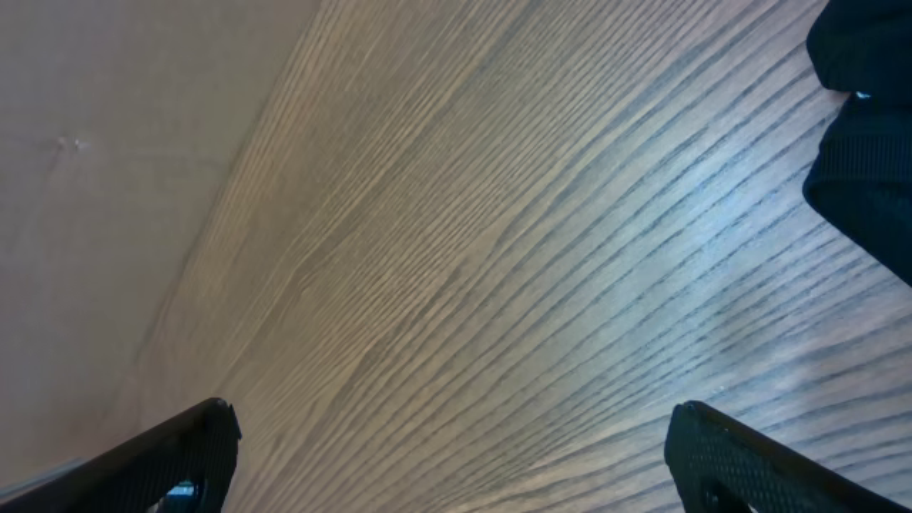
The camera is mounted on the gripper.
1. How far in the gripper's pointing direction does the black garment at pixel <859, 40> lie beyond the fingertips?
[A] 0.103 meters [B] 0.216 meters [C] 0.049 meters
[A]
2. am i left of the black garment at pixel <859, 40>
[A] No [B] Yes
[B]
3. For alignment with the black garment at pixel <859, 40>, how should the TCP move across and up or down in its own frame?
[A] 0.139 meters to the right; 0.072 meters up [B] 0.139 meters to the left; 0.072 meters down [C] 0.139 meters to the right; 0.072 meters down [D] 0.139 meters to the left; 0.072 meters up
[A]
